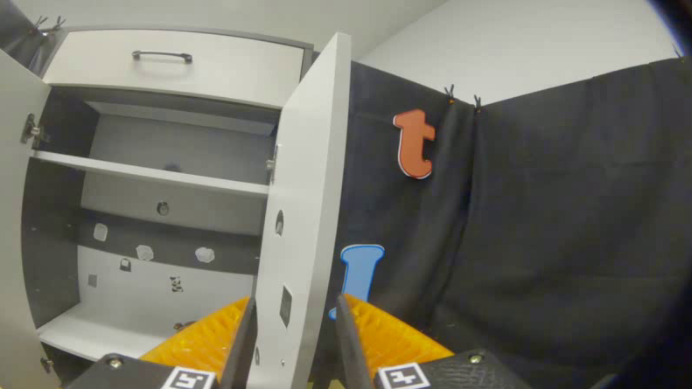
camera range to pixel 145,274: 54.9 centimeters.
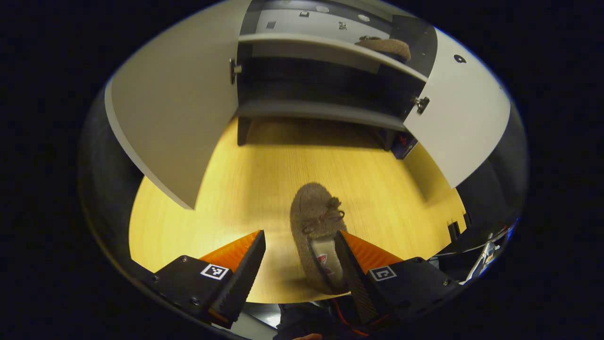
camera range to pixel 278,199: 27.5 centimeters.
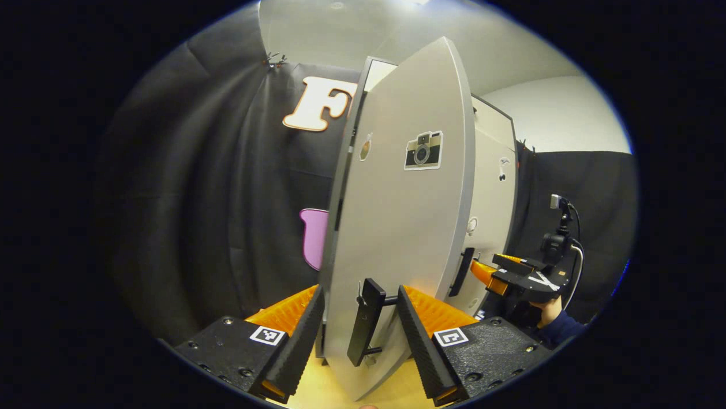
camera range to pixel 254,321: 7.0 centimeters.
